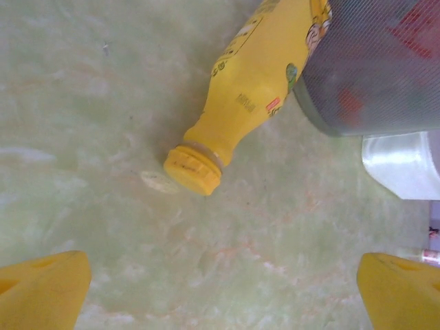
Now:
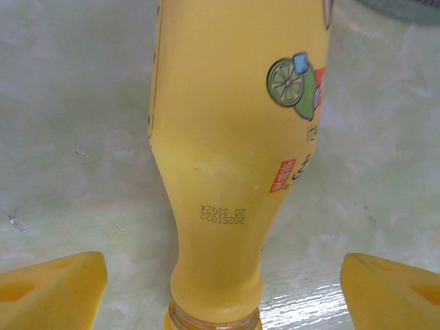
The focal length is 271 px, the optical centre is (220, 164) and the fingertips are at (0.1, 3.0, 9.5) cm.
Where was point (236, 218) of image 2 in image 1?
[249, 108]
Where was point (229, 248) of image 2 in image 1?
[237, 121]
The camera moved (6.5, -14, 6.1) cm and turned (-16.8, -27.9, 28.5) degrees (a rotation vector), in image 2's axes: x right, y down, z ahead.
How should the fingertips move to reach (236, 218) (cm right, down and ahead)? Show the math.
In image 1: (249, 108)
Lens distortion: small
With the camera's turn undone = (249, 108) rotated by (16.8, 27.9, -28.5) degrees = (344, -49)
Disparity in y = -49 - 218 = -267 px
Pixels from centre = -49 - 164 = -213 px
Depth = (focal length × move down - pixels from centre × move ahead) / disparity = (271 × (-14) - (-213) × 6.1) / (-267) = (-3794 - (-1299.3)) / (-267) = -2494.7 / (-267) = 9.3 cm
Right of the camera = (x - centre x) × depth / focal length = (236 - 220) × 9.3 / 271 = 0.5 cm
Down from the camera = (y - centre y) × depth / focal length = (218 - 164) × 9.3 / 271 = 1.9 cm
From the fingertips = (right, down, depth) - fingertips = (0.5, 1.9, 9.3) - (0.1, 3.0, 9.5) = (0.4, -1.1, -0.2) cm
Would the fingertips close on that exact spot? maybe
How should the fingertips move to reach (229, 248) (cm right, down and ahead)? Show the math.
In image 1: (237, 121)
Lens distortion: small
With the camera's turn undone = (237, 121) rotated by (16.8, 27.9, -28.5) degrees = (336, -21)
Disparity in y = -21 - 248 = -269 px
Pixels from centre = -21 - 164 = -185 px
Depth = (focal length × move down - pixels from centre × move ahead) / disparity = (271 × (-14) - (-185) × 6.1) / (-269) = (-3794 - (-1128.5)) / (-269) = -2665.5 / (-269) = 9.9 cm
Right of the camera = (x - centre x) × depth / focal length = (229 - 220) × 9.9 / 271 = 0.3 cm
Down from the camera = (y - centre y) × depth / focal length = (248 - 164) × 9.9 / 271 = 3.1 cm
From the fingertips = (right, down, depth) - fingertips = (0.3, 3.1, 9.9) - (0.1, 3.0, 9.5) = (0.2, 0.1, 0.4) cm
Would the fingertips close on that exact spot? yes
